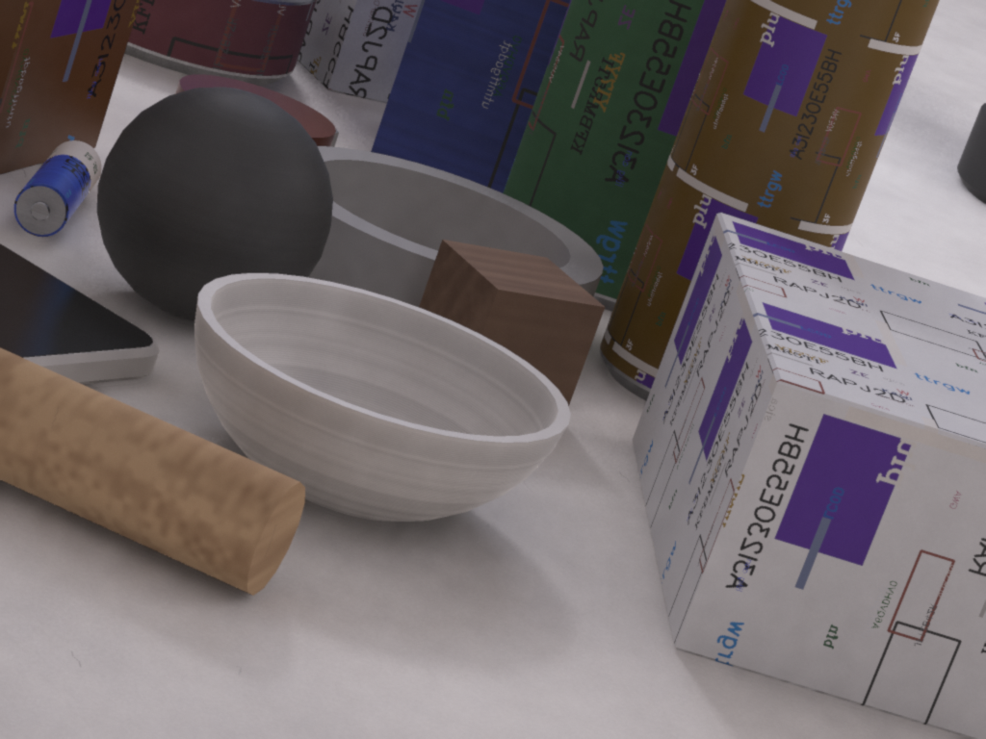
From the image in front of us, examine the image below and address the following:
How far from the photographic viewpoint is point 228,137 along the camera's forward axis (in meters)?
0.740

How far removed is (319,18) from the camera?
105.9 centimetres

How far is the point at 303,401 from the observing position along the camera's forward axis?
0.650m

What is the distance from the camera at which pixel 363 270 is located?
2.654ft

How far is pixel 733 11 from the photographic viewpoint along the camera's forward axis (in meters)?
0.812

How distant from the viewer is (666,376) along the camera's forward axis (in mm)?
775

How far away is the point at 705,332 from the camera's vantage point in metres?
0.744

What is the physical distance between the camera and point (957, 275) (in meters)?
1.100

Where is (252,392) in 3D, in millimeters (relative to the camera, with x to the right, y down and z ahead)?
(-51, 5, 657)

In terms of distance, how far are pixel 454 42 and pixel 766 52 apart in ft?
0.623

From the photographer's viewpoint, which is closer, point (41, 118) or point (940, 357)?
point (940, 357)

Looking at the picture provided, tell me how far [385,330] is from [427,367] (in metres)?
0.013

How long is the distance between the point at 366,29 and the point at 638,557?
368 mm

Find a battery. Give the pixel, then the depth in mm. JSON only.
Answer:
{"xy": [57, 189], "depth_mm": 787}

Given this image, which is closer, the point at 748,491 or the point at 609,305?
the point at 748,491

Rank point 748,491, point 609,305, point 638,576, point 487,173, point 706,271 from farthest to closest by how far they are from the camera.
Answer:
point 487,173 → point 609,305 → point 706,271 → point 638,576 → point 748,491

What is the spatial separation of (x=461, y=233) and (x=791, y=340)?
0.221 meters

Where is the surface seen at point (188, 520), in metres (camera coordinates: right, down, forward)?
(-0.061, 0.030, 0.609)
